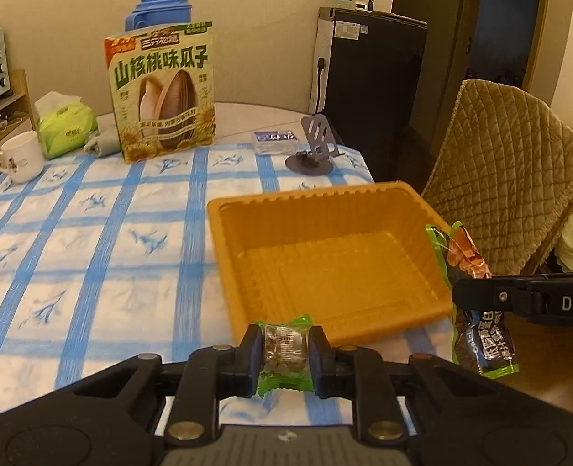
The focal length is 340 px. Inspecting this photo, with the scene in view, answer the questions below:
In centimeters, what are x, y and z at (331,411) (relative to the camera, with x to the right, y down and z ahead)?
(4.0, 15.6, 26.8)

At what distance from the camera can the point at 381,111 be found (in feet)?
3.36

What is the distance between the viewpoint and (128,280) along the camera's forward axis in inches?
14.60

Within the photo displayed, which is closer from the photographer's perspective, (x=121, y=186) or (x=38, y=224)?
(x=38, y=224)

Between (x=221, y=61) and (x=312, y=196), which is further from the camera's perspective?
(x=221, y=61)

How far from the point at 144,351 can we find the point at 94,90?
4.250ft

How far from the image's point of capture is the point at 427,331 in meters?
0.34

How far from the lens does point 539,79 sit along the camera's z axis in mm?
1371

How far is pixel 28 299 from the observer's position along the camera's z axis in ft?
1.07

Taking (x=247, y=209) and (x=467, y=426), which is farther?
(x=247, y=209)

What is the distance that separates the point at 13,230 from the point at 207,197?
34.0 cm

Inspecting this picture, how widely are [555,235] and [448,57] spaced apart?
226.7 cm

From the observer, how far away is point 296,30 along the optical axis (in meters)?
1.12

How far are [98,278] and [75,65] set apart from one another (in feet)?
3.98

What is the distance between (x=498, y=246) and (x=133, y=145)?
32.48 inches

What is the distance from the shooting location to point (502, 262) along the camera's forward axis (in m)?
0.68

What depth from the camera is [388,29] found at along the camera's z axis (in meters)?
0.86

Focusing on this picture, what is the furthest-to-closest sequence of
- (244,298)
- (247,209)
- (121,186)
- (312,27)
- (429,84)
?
(429,84)
(312,27)
(121,186)
(247,209)
(244,298)

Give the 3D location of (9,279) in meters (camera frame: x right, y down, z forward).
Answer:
(-0.377, 0.057, 0.346)

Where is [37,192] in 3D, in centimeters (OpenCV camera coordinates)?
(-47.0, -8.3, 51.4)

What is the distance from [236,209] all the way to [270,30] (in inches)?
39.85

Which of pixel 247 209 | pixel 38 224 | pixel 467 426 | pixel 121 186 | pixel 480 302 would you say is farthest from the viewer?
pixel 121 186

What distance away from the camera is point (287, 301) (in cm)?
36.8
